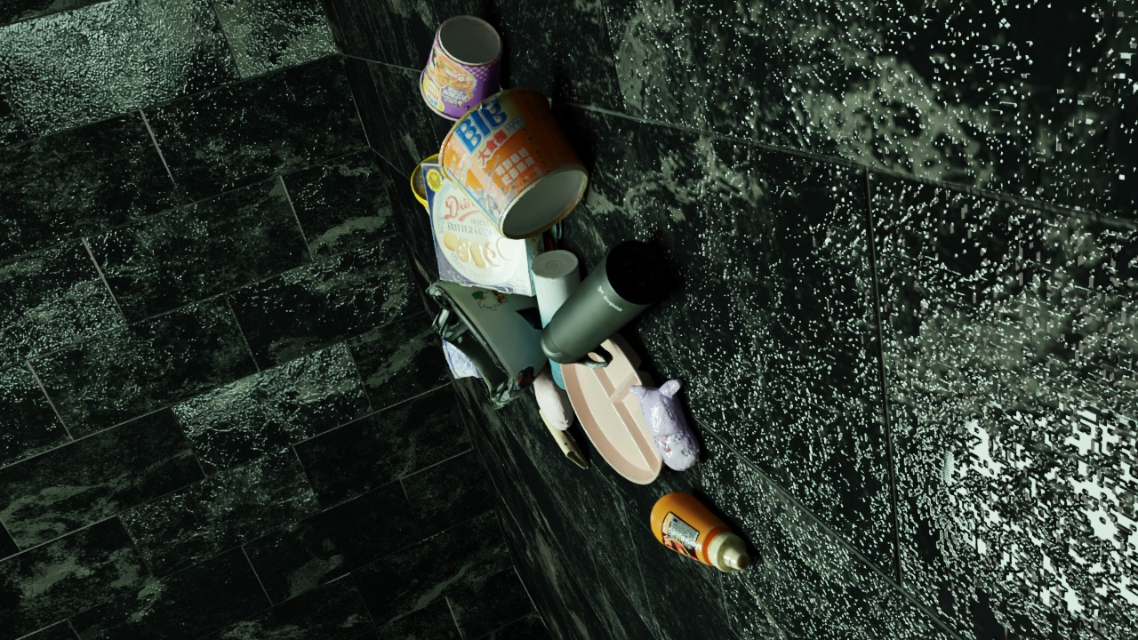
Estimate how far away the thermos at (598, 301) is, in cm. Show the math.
Edges: (542, 350), (661, 254)
Physical size across the view ≈ 16.9 cm
Size in pixels = √((661 - 542)² + (350 - 254)²) = 153 px
Focal length ≈ 820 px
Depth = focal length · physical size / size in pixels = 820 · 16.9 / 153 = 90.6 cm
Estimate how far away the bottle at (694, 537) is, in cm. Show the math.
Edges: (659, 499), (741, 570)
Physical size across the view ≈ 12.4 cm
Size in pixels = √((741 - 659)² + (570 - 499)²) = 108 px
Depth = focal length · physical size / size in pixels = 820 · 12.4 / 108 = 94.1 cm
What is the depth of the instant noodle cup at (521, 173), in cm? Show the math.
Edges: (475, 105), (548, 229)
Physical size across the view ≈ 16.4 cm
Size in pixels = √((548 - 475)² + (229 - 105)²) = 144 px
Depth = focal length · physical size / size in pixels = 820 · 16.4 / 144 = 93.4 cm
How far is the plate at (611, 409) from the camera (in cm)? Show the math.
Edges: (580, 364), (646, 484)
Physical size across the view ≈ 17.6 cm
Size in pixels = √((646 - 580)² + (484 - 364)²) = 137 px
Depth = focal length · physical size / size in pixels = 820 · 17.6 / 137 = 105.3 cm
